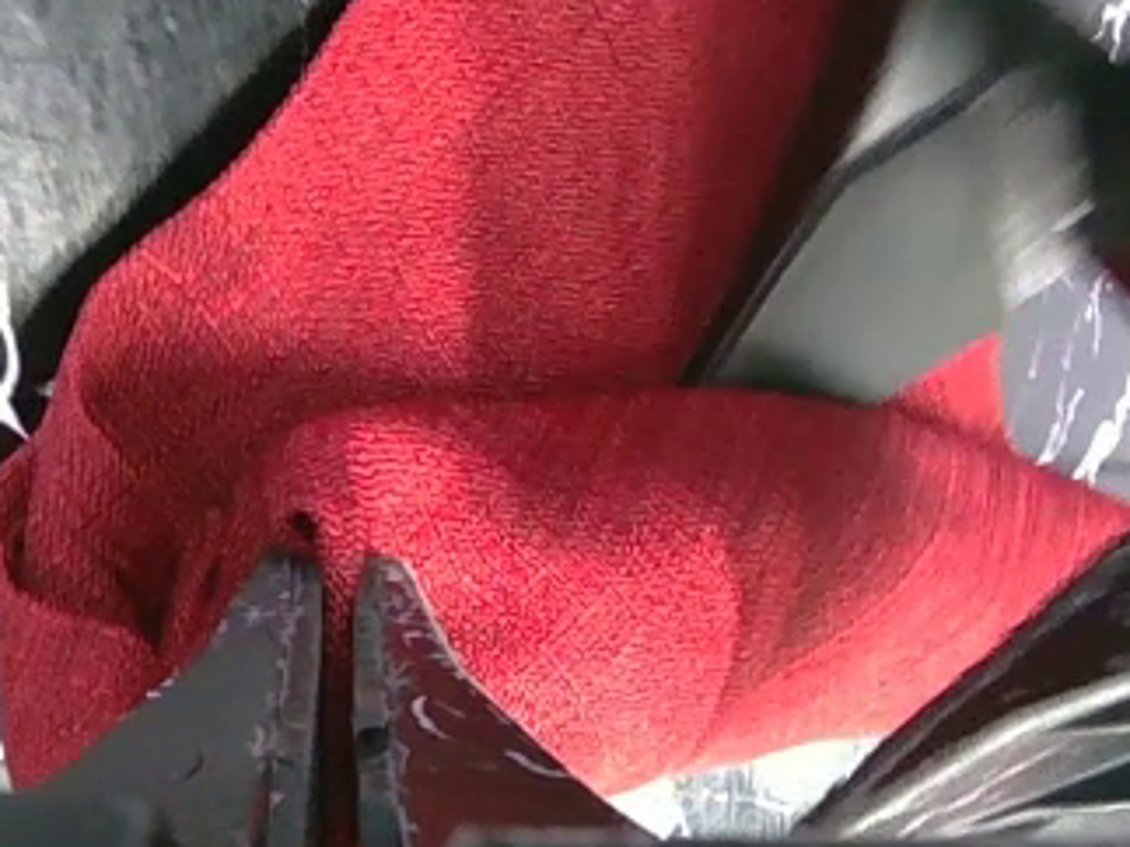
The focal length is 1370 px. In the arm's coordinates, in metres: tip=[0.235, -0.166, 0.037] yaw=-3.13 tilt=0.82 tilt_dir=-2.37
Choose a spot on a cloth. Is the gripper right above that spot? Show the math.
Cloth: at (418, 323)
Spot straight below the gripper: (348, 585)
Gap right in the image ~ 0.029 m
Gap up in the image ~ 0.020 m
Image right, in the arm's axes = (cos(yaw), sin(yaw)) = (cos(-3.13), sin(-3.13)) = (-1.000, -0.012)
Image up, in the arm's axes = (-sin(yaw), cos(yaw)) = (0.012, -1.000)
Move = gap right * image right + gap up * image up = 0.029 * (-1.000, -0.012) + 0.020 * (0.012, -1.000) = (-0.029, -0.020) m
Goal = tip + move = (0.235, -0.166) + (-0.029, -0.020) = (0.206, -0.186) m
Length of the move = sqrt((-0.029)**2 + (-0.020)**2) = 0.035 m
Lined up (within 0.02 m)? 0.035 >= 0.02, so no
